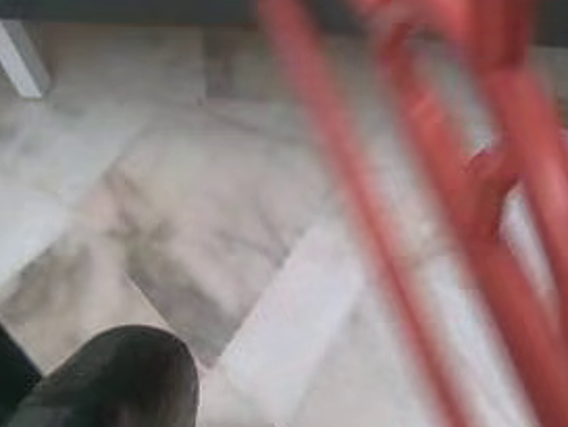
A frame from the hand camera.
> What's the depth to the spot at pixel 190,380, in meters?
About 0.105 m.
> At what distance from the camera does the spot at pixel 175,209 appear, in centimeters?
That's 116.1 cm.
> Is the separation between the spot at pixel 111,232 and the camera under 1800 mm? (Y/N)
Y
